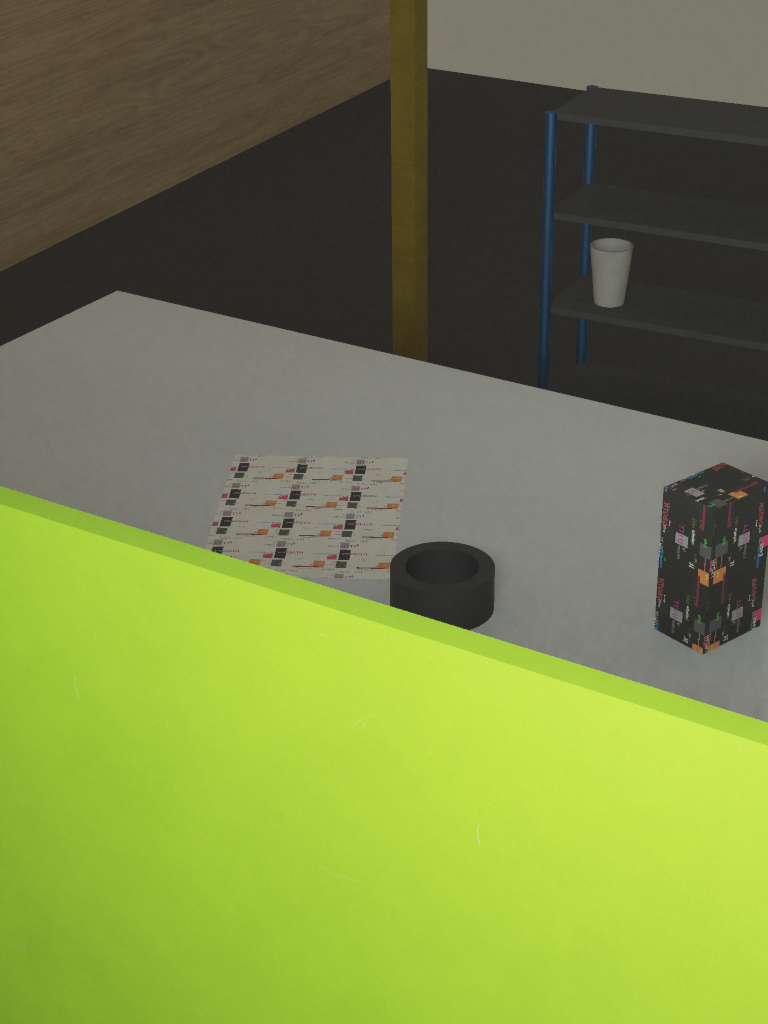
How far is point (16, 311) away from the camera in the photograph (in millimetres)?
4628

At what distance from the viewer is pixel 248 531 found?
2.070 meters

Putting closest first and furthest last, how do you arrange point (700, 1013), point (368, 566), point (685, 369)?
point (700, 1013), point (368, 566), point (685, 369)

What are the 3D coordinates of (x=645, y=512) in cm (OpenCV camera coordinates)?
(29.7, 0.1, 210.2)

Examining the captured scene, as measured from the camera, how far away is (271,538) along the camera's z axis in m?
2.054

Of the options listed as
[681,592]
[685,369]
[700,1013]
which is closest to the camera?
[700,1013]

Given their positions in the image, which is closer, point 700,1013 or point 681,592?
point 700,1013

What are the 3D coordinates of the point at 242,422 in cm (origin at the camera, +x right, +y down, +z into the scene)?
(-17.8, -11.3, 233.1)

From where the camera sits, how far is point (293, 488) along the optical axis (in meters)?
2.164

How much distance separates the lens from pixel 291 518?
2.097 m

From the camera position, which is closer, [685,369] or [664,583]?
[664,583]

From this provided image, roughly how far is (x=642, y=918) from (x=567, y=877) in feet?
0.161

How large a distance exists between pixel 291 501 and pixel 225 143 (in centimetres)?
380.9

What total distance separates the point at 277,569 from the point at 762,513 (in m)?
0.521

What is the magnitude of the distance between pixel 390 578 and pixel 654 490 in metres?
0.412

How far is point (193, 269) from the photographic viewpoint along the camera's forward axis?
488.9 centimetres

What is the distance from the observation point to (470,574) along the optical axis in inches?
75.83

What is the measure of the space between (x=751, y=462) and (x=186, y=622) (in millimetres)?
1200

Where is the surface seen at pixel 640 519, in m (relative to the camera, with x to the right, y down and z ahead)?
(0.289, 0.008, 2.087)

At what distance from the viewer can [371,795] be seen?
113.5 centimetres

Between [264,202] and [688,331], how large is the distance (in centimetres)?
253.2

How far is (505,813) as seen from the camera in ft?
3.544

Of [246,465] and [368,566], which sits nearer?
[368,566]
